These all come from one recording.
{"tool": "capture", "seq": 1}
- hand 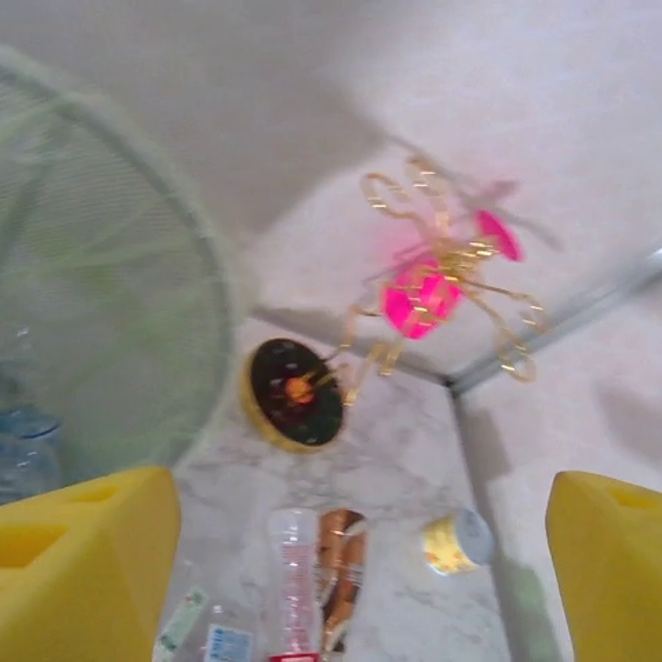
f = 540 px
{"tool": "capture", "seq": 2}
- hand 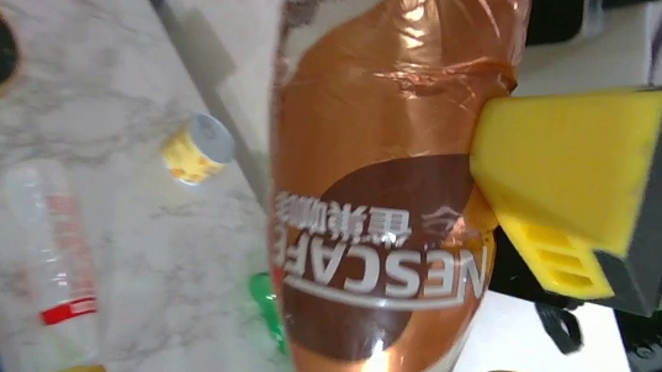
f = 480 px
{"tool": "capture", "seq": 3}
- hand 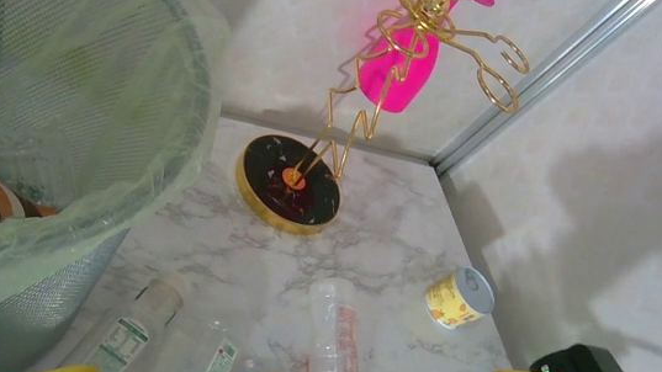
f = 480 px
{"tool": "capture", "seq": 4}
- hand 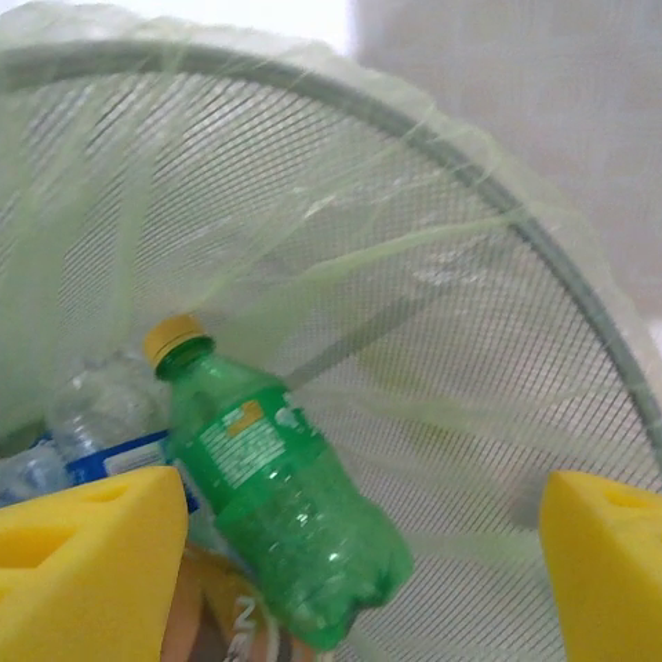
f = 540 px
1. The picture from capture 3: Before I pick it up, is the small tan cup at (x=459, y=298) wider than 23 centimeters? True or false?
false
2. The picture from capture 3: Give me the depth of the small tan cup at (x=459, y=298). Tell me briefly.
The depth of the small tan cup at (x=459, y=298) is 65.5 centimeters.
